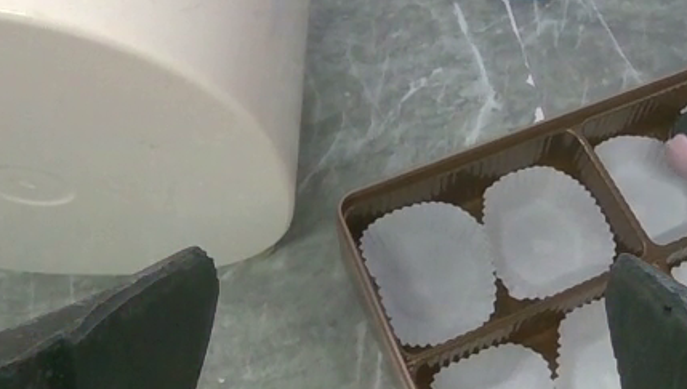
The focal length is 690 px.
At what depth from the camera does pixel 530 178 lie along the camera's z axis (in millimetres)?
432

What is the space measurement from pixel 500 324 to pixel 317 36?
0.260 meters

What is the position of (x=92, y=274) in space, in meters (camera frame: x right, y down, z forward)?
(-0.148, 0.048, 0.437)

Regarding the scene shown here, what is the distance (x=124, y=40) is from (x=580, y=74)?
361 mm

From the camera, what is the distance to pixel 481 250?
41.0 cm

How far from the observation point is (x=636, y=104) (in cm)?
43.1

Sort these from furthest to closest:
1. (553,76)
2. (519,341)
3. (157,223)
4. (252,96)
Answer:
(553,76)
(519,341)
(157,223)
(252,96)

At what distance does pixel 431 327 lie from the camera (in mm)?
394

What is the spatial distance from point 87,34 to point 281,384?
242 millimetres

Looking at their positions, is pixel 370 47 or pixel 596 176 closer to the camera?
pixel 596 176

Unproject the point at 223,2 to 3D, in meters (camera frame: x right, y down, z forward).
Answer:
(-0.044, -0.072, 0.266)

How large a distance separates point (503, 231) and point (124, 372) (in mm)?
337

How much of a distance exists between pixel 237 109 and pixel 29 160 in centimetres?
9.6

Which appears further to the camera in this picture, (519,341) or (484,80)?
(484,80)

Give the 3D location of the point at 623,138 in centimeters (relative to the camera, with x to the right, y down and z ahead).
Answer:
(18.9, -3.8, 44.5)

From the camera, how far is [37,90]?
0.252 metres

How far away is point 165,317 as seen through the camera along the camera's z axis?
0.417 ft

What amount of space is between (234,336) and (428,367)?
0.389 ft

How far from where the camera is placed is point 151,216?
34.7 centimetres

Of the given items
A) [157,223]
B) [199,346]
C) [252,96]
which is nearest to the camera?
[199,346]

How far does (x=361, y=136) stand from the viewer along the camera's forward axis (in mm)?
477

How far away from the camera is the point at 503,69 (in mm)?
498

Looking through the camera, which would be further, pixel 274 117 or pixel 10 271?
pixel 10 271
